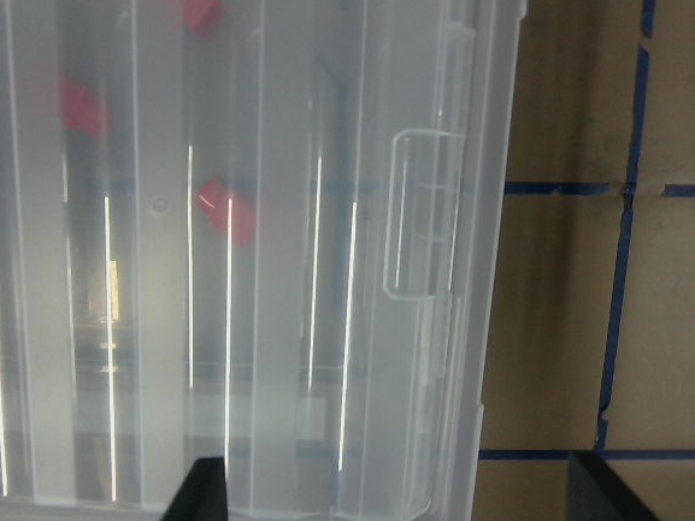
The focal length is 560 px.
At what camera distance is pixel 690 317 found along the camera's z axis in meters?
0.478

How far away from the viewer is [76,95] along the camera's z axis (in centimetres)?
34.0

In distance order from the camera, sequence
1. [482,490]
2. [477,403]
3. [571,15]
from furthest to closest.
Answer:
1. [482,490]
2. [571,15]
3. [477,403]

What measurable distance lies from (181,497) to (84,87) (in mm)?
295

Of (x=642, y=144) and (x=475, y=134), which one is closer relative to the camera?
(x=475, y=134)

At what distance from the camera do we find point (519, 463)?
0.503 metres

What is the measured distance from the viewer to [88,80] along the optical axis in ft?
1.114

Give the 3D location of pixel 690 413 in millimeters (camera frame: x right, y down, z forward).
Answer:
(310, 138, 495)

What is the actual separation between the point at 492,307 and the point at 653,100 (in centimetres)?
21.2

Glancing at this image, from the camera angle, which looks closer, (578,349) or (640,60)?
(640,60)

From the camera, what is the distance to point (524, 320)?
47.9 cm

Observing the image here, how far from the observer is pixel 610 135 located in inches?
17.68

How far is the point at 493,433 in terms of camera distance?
0.499 m

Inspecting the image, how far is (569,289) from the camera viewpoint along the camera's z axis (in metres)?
0.473

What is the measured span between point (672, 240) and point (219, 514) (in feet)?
1.493

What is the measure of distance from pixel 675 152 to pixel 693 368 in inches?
7.57

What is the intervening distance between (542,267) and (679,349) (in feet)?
0.481

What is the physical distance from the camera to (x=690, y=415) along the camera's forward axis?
49.5 centimetres

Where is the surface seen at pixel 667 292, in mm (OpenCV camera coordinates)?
(276, 28, 474)

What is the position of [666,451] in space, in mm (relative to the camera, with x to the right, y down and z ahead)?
(292, 175, 502)

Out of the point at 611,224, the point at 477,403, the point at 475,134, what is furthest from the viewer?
the point at 611,224

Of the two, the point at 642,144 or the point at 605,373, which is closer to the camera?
the point at 642,144

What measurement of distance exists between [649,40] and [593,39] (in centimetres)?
4.5
